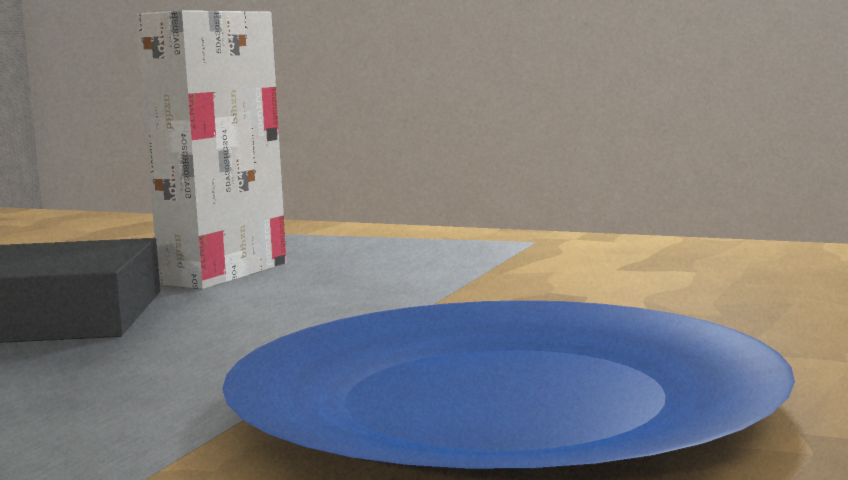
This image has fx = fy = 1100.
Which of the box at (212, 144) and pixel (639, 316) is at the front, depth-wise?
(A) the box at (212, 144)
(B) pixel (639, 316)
(B) pixel (639, 316)
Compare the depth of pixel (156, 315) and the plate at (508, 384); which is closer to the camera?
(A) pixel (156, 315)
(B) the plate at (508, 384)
(B) the plate at (508, 384)
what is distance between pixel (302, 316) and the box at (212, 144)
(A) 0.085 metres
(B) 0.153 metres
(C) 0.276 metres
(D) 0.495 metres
(B) 0.153 metres
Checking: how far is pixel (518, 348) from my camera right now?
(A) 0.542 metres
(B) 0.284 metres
(A) 0.542 metres
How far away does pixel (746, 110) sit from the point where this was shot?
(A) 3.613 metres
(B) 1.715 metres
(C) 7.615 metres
(A) 3.613 metres
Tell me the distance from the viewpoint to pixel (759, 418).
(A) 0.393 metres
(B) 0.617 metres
(A) 0.393 metres
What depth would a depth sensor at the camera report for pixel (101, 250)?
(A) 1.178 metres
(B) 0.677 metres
(B) 0.677 metres
